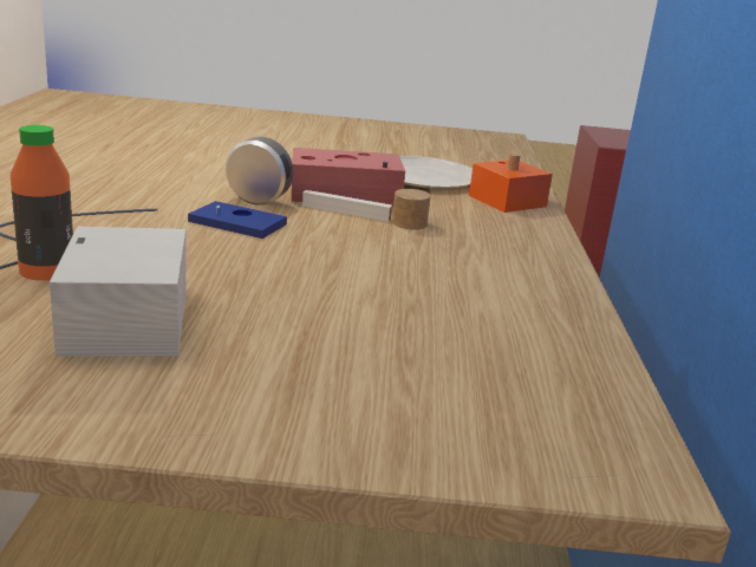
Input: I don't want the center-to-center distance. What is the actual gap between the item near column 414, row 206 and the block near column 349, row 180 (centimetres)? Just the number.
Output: 4.3
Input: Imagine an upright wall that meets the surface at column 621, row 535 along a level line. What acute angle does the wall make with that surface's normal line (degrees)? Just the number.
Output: 90
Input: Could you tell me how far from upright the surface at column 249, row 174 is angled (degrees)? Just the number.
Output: 0
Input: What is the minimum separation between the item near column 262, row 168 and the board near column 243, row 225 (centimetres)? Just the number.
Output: 3.9
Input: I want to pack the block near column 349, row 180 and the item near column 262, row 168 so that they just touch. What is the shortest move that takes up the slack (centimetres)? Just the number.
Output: 0.8
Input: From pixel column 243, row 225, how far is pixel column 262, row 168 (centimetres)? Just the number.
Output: 11.2
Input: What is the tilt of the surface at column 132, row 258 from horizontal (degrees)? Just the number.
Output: 0
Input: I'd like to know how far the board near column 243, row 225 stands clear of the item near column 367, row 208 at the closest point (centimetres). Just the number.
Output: 7.8
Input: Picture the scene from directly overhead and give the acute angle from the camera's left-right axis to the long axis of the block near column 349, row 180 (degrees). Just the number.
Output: 5
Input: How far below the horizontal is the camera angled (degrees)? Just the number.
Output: 23
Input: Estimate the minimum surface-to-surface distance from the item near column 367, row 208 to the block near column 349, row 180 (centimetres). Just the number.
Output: 0.7
